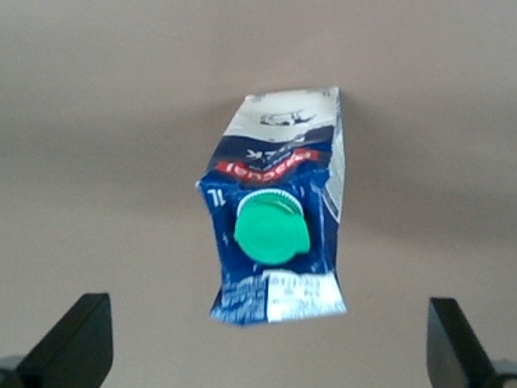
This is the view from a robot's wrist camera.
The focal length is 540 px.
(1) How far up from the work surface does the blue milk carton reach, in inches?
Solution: 7.8 inches
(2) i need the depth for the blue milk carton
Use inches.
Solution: 9.9 inches
